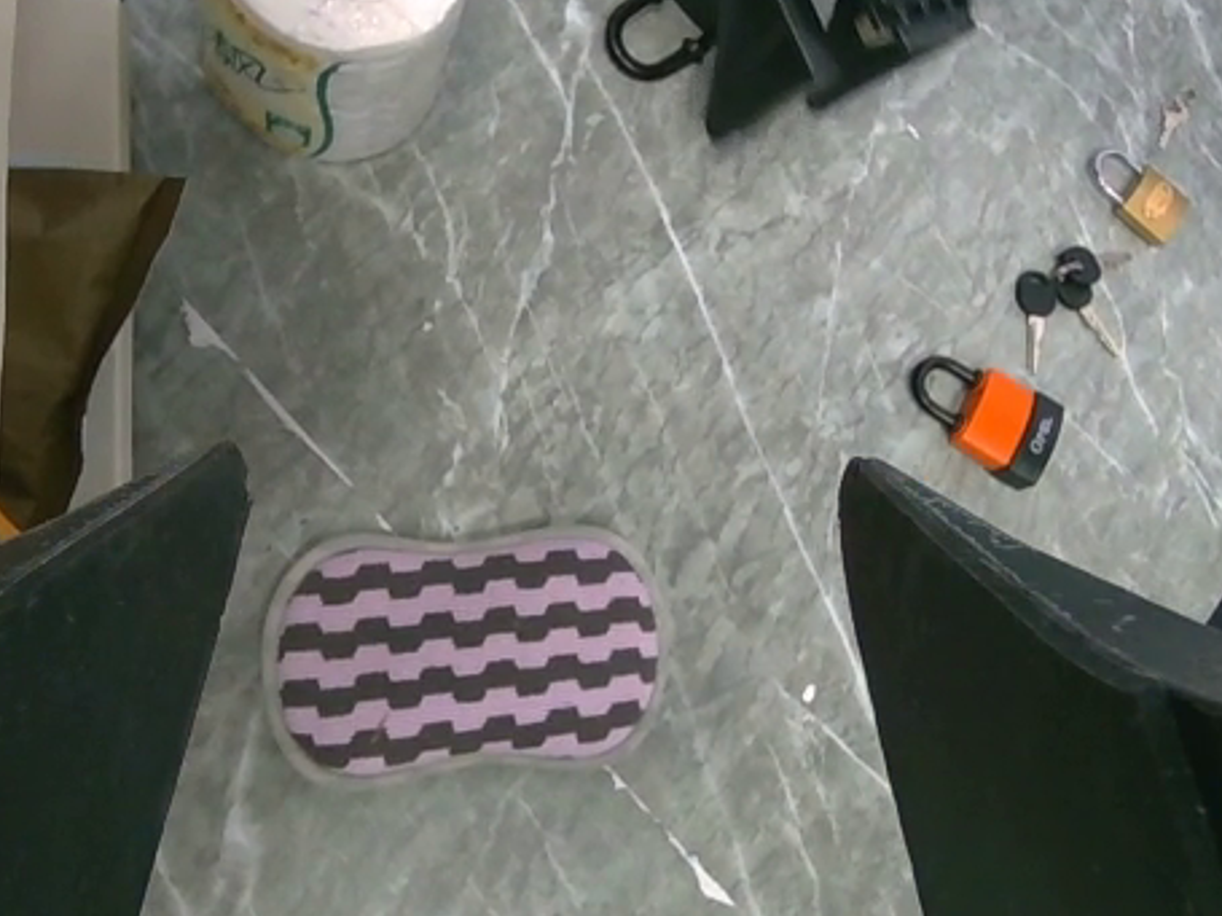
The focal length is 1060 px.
Operator: Let's figure out how wide the orange padlock is.
Robot: The real width of the orange padlock is roughly 4.2 centimeters.
Operator: Could you tell me how long the orange padlock is in the real world?
Robot: The overall length of the orange padlock works out to 7.2 centimeters.
Operator: So how far is the orange padlock seen at (x=1005, y=425) from the key seen at (x=1035, y=294)?
Robot: The orange padlock seen at (x=1005, y=425) and the key seen at (x=1035, y=294) are 8.8 centimeters apart.
